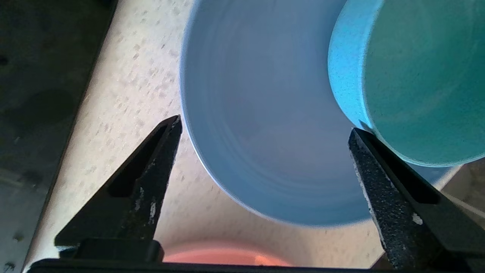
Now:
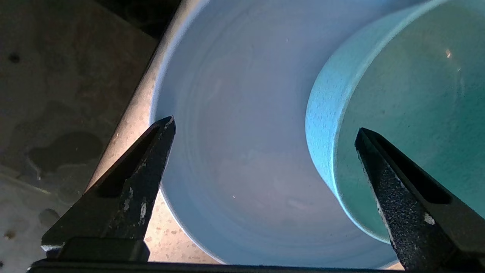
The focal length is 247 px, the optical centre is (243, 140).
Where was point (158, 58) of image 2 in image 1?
[121, 9]
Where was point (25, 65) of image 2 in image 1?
out of view
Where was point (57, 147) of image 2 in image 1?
[30, 106]
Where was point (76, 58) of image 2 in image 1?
[36, 13]
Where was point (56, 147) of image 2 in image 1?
[29, 106]
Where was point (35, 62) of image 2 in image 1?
out of view
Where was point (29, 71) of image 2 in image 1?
out of view
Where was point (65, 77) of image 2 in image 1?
[27, 33]
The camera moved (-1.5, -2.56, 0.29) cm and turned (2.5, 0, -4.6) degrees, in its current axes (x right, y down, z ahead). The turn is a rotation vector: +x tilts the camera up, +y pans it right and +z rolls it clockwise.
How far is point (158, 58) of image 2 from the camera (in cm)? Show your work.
In image 1: (121, 9)
Lens distortion: small
With the camera's turn undone = (121, 9) rotated by (-2.5, 0, 4.6) degrees = (134, 13)
Disparity in y = 13 - 58 = -45 px
Pixels from centre = 13 - 140 = -127 px
Depth = (focal length × move down - pixels from centre × move ahead) / disparity = (247 × (-2.56) - (-127) × 0.29) / (-45) = (-632.32 - (-36.83)) / (-45) = -595.49 / (-45) = 13.2 cm
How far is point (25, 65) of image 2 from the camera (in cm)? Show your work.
In image 1: out of view, so can't triangulate
Estimated depth ≈ 12.1 cm
